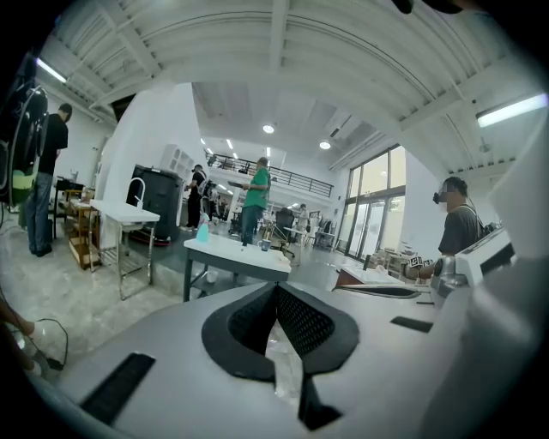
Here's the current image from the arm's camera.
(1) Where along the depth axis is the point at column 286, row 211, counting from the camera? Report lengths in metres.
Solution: 3.20
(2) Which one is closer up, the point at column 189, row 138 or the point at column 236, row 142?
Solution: point at column 189, row 138
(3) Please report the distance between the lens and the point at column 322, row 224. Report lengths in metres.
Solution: 6.35
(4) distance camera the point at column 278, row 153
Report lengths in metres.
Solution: 6.95
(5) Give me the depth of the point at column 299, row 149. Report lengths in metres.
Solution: 6.49
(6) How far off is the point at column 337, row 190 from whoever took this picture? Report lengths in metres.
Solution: 6.51
